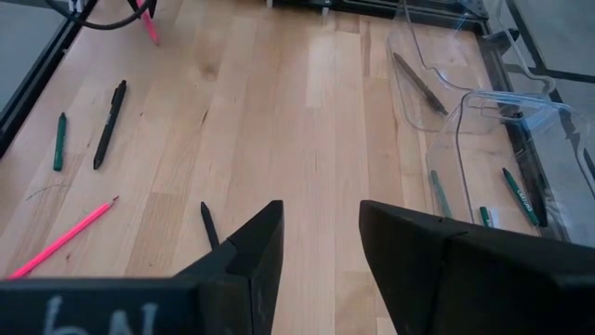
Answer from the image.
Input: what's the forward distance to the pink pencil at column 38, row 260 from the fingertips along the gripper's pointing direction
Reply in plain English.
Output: The gripper's remaining advance to be level with the pink pencil at column 38, row 260 is 16.9 cm.
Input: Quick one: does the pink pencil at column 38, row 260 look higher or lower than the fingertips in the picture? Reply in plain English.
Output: The pink pencil at column 38, row 260 is lower in the picture.
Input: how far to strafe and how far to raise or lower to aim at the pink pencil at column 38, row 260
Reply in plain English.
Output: To aim the arm at the pink pencil at column 38, row 260, jog it 29.1 cm to the left and 15.2 cm down.
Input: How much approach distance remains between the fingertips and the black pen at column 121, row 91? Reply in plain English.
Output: Along where the gripper points, the separation between its tips and the black pen at column 121, row 91 is 35.1 cm.
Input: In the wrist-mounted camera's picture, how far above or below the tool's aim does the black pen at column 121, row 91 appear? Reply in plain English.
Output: In the wrist view, the vertical jog that puts the tool tip in line with the black pen at column 121, row 91 is 0.4 cm up.
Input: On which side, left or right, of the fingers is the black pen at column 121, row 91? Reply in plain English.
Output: Relative to my fingers, the black pen at column 121, row 91 is on my left.
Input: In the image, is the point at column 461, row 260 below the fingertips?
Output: Yes.
